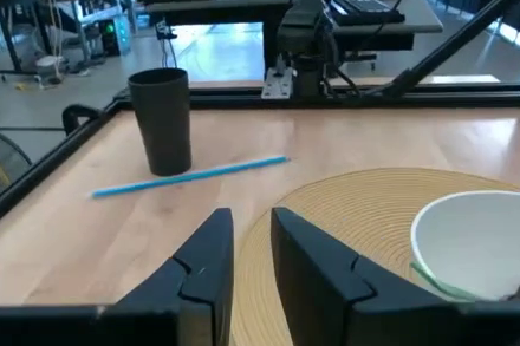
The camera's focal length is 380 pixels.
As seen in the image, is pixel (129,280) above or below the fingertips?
Pixel (129,280) appears below the fingertips in the image.
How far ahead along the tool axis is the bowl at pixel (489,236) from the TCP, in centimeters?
16.4cm in the pointing direction.
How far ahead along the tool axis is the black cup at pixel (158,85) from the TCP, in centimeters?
35.7cm in the pointing direction.
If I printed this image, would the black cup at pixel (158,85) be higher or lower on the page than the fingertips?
In the image, the black cup at pixel (158,85) appears higher than the fingertips.
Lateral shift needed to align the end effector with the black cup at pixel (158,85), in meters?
Around 0.076m left.
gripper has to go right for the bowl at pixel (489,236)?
Yes.
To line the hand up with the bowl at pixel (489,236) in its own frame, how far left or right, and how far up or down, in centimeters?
Move 20.8cm right and 10.9cm down.
